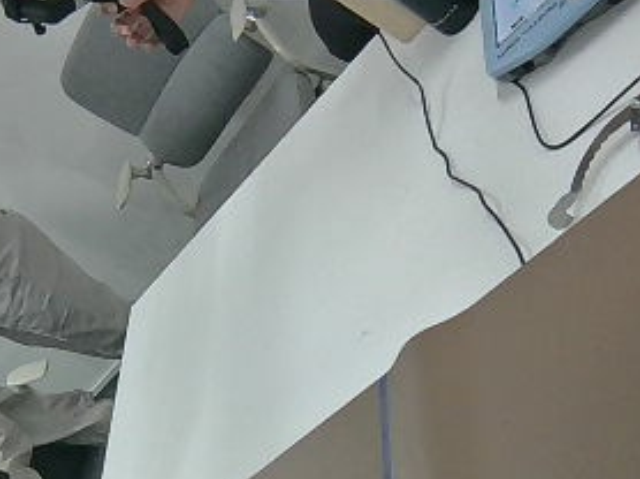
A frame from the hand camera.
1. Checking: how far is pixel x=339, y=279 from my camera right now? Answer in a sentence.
Its depth is about 4.0 feet.
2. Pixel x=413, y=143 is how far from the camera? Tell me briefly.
Close to 4.0 feet.
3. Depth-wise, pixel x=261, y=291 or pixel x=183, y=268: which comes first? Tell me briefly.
Going with pixel x=261, y=291.
